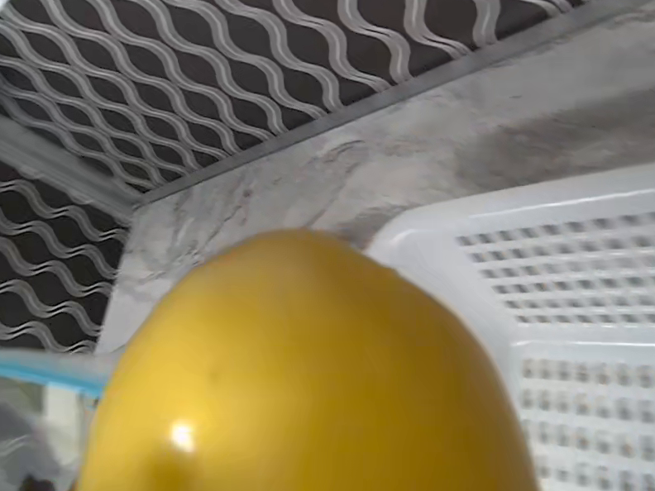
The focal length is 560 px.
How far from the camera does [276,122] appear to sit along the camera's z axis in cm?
62.5

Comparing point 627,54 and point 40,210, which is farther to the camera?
point 40,210

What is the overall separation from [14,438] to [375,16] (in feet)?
1.32

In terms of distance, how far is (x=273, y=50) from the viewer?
52.5cm

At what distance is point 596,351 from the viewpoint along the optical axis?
32.3 centimetres

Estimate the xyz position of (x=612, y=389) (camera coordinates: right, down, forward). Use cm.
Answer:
(14.1, 6.7, 31.3)

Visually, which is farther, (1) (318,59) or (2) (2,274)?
(2) (2,274)

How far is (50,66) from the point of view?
0.59m

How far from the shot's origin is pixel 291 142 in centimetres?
61.6

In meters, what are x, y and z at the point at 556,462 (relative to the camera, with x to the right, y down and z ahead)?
(0.115, 0.104, 0.318)

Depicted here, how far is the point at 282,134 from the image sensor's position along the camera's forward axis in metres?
0.64

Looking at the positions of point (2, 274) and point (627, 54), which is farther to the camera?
point (2, 274)

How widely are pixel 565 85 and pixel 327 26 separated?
20.5cm

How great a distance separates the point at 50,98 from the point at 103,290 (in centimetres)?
27.8

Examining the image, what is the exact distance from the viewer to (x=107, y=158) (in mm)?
748

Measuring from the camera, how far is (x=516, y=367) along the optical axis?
1.139 ft

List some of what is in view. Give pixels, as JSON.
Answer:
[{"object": "lemon", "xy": [289, 485]}]

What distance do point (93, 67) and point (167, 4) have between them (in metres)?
0.15
